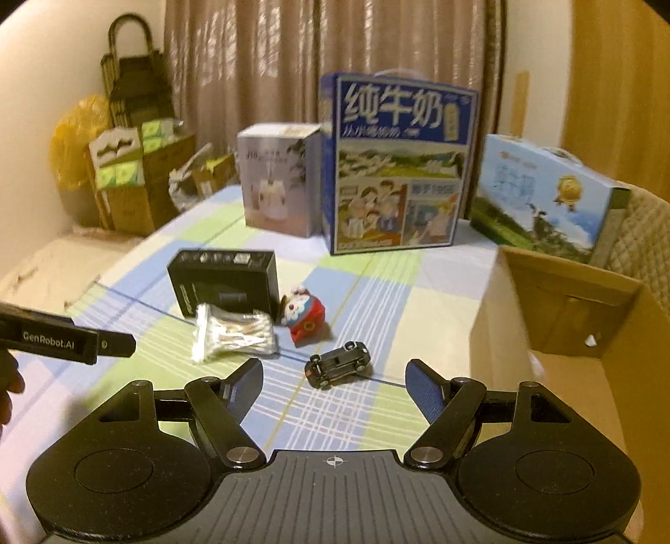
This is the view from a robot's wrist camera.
Rotate the picture 90 degrees clockwise: which edge, top or bottom, is the brown cardboard box at (547, 306) now closer to? -> bottom
If the left and right halves of the photo were swapped, would the part of the brown cardboard box at (547, 306) end up in the right half? -> no
